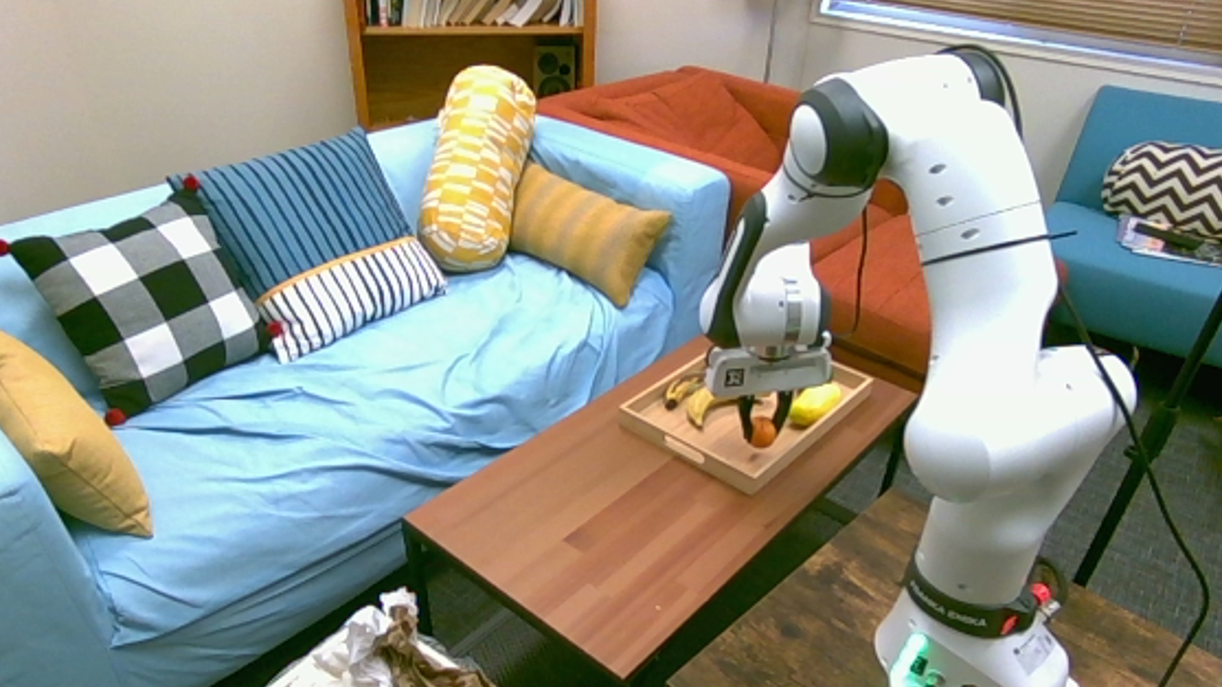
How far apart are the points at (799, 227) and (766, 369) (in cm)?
35.5
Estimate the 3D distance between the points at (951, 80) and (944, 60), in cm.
2.5
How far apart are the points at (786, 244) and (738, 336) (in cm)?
16.1
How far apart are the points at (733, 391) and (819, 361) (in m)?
0.143
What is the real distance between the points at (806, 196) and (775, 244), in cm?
7.6
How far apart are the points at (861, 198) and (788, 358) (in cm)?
38.3
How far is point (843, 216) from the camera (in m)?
1.029
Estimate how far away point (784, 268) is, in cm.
123.1
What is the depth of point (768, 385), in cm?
138.1
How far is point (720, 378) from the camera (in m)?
1.359
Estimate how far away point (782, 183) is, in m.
1.055
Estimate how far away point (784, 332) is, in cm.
120.1
